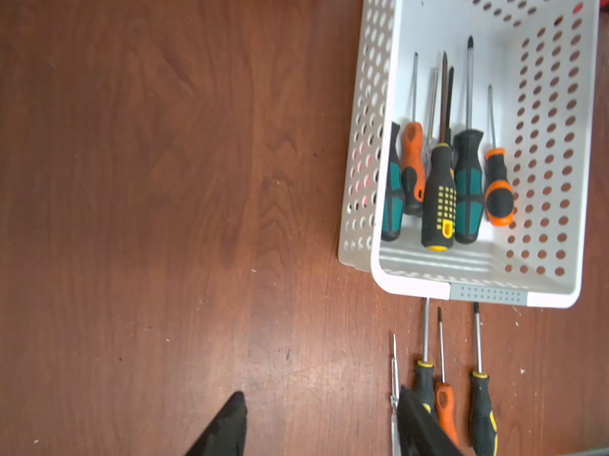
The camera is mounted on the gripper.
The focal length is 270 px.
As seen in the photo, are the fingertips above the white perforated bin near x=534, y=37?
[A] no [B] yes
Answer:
A
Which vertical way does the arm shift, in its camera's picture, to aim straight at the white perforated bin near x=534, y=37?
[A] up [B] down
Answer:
A
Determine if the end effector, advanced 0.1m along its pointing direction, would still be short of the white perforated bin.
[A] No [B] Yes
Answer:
B
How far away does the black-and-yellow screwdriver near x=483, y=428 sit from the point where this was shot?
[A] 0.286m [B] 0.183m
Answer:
A
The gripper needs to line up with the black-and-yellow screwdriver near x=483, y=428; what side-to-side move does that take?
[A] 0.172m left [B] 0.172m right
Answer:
B
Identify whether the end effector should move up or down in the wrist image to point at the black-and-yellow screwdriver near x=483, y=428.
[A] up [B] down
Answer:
B
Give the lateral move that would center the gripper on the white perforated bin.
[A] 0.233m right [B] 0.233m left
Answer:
A
